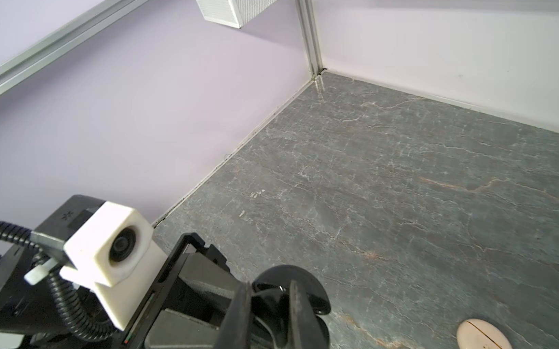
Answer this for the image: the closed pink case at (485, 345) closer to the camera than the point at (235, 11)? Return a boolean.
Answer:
true
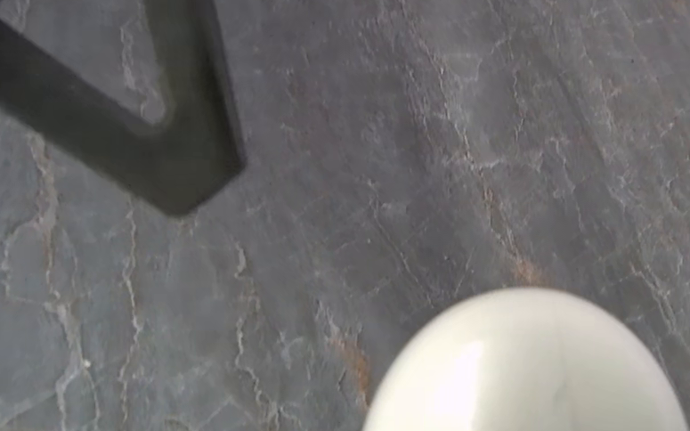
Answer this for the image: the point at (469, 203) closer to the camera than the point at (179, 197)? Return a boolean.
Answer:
false
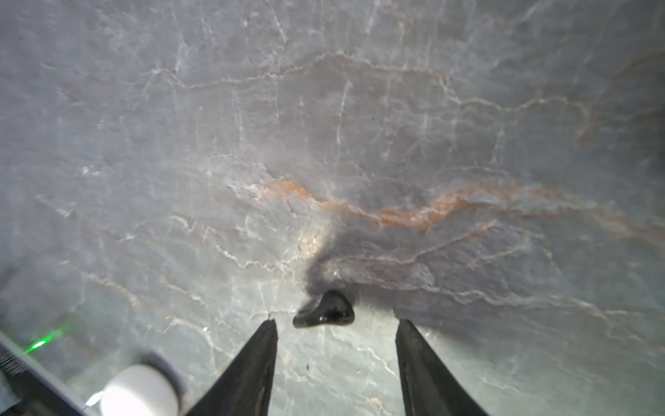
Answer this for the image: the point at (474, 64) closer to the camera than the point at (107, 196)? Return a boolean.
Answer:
true
